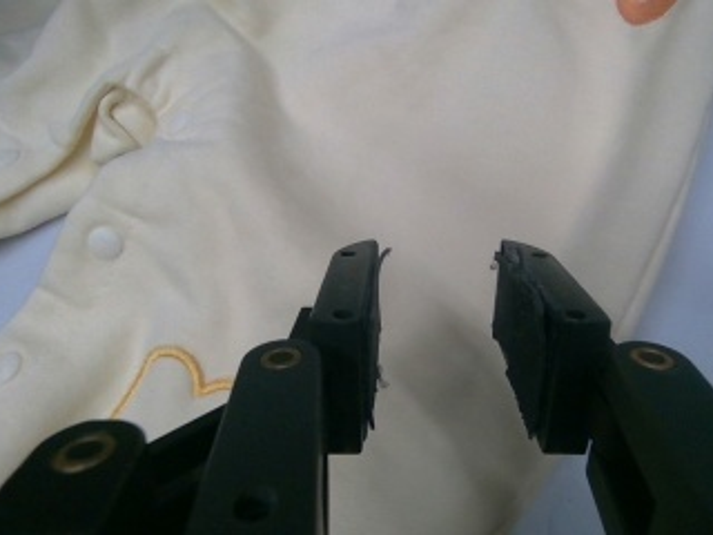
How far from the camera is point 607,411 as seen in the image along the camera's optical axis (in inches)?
2.73

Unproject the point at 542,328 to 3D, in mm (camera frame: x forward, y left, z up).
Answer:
(77, -31, -10)

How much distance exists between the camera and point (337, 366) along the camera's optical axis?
77mm

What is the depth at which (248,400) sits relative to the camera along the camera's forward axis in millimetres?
65

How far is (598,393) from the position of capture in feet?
0.24

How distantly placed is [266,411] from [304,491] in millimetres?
14

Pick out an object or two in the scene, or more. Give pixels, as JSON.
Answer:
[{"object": "pants", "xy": [375, 134]}]

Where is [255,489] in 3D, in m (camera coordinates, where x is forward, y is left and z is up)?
(0.053, 0.011, -0.024)

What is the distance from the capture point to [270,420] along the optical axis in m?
0.06

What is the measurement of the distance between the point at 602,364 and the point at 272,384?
0.05 meters

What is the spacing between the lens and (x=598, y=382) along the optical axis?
2.81 inches

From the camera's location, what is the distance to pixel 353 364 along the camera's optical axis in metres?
0.08

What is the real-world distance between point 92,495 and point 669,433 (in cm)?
6.6

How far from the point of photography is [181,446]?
0.212 feet
